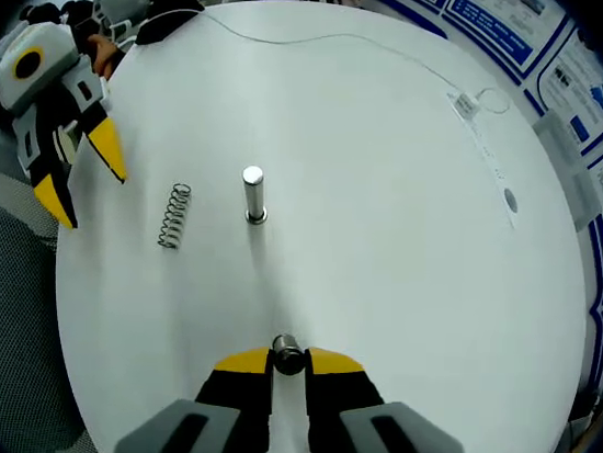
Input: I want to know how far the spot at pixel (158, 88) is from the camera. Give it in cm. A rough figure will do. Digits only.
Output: 22
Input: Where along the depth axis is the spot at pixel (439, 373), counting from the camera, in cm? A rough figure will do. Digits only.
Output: 15
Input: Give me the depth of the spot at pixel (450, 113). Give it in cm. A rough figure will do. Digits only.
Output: 29
